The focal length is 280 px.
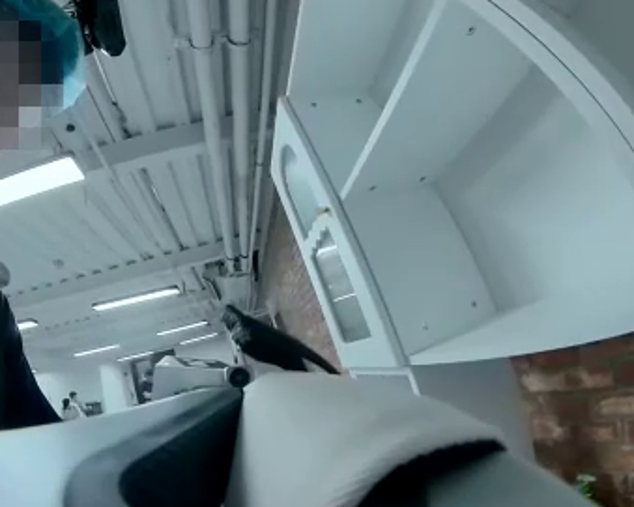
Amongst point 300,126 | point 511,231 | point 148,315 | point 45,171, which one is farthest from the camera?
point 148,315

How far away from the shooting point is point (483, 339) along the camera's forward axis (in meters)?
0.361

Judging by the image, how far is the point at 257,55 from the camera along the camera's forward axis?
115.9cm

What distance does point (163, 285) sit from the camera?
3.353m

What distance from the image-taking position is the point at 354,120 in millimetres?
668

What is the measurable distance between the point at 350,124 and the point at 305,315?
5.787ft

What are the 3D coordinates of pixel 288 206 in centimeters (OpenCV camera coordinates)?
(-8.1, -13.9, 83.1)

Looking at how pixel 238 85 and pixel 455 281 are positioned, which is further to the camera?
pixel 238 85

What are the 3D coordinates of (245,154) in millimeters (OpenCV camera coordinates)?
(-428, -622, 1666)

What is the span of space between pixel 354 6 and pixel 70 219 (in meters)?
2.755

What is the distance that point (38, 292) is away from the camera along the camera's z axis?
252.9 cm

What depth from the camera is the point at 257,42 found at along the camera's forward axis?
1088 millimetres

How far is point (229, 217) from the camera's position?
2295 millimetres

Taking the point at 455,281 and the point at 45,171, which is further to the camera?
the point at 45,171

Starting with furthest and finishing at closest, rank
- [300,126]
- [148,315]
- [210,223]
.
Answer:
[148,315] > [210,223] > [300,126]

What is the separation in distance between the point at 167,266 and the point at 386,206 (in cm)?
328.9

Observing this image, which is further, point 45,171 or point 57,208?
point 57,208

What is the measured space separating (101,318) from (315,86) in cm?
407.6

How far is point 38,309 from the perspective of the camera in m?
2.593

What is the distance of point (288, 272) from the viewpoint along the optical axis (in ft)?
7.946

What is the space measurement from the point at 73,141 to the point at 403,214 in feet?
6.492

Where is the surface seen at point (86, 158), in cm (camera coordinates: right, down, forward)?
(-145.0, -63.4, 139.3)

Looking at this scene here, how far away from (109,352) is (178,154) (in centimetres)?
351.9
